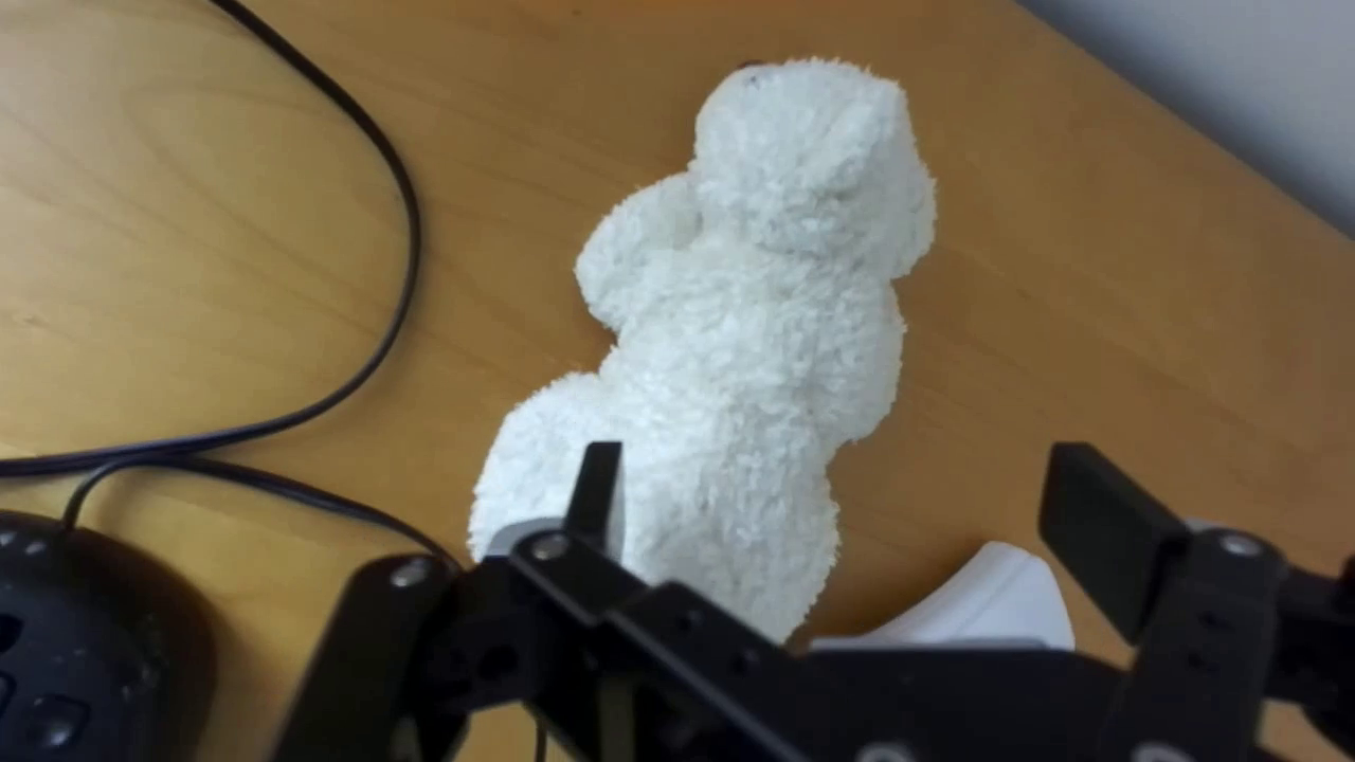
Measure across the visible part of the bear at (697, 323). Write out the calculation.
Real size ≈ 9.9 cm
Opposite edges: (577, 280), (896, 396)
Apparent size = sqrt((896 - 577)^2 + (396 - 280)^2) = 339 px
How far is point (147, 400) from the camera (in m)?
0.21
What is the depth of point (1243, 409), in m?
0.35
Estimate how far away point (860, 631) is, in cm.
28.0
